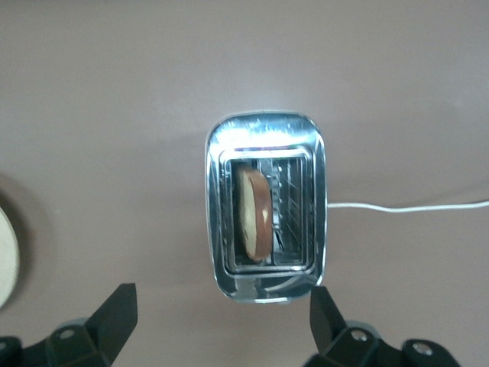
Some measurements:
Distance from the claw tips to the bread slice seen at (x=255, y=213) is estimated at 0.166 m.
